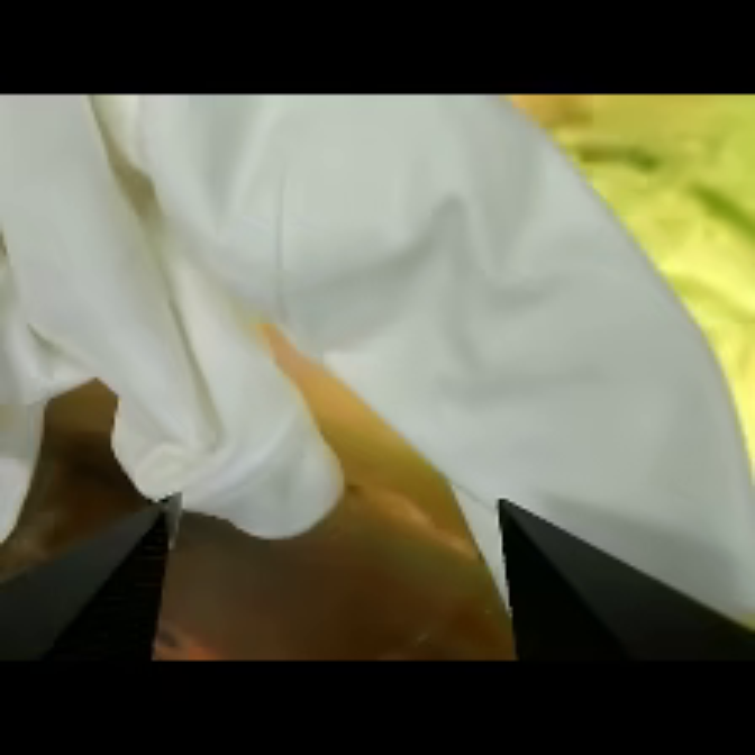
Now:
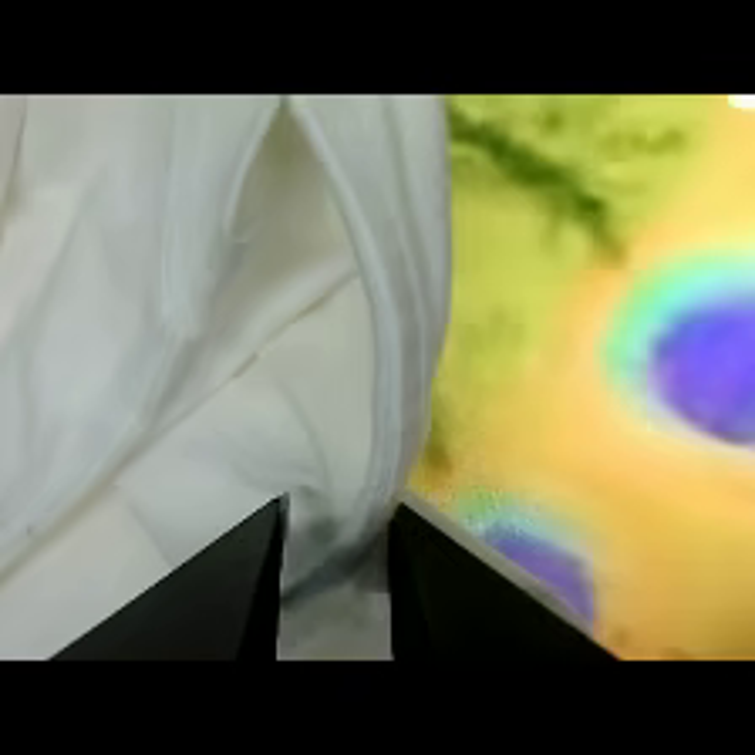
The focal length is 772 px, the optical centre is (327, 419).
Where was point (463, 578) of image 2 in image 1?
on the gripper
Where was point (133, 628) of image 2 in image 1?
on the gripper
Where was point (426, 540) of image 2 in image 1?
on the gripper
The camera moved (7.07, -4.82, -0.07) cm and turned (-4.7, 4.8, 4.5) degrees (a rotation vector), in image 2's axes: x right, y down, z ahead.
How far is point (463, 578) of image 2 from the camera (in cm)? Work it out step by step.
Same point in image 1: it moves with the camera, so can't triangulate
Depth ≈ 14.9 cm
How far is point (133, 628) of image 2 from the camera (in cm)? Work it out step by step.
Same point in image 1: it moves with the camera, so can't triangulate
Depth ≈ 12.7 cm
